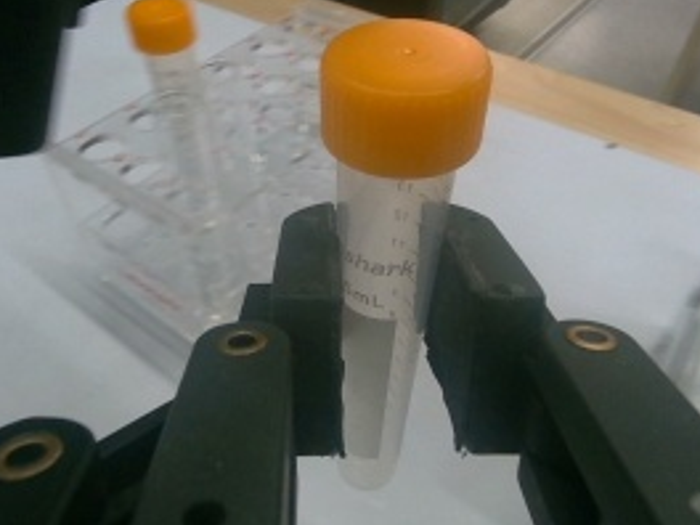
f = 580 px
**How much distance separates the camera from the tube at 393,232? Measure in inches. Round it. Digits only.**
3

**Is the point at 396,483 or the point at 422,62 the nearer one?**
point at 422,62

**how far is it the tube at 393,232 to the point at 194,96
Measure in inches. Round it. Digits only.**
5

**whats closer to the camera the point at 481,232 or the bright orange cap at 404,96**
bright orange cap at 404,96

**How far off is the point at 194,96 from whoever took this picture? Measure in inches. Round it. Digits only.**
7

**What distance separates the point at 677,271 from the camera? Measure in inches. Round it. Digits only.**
11

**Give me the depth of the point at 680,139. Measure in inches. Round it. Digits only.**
15

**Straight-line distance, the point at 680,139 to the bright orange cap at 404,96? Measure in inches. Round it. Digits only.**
15

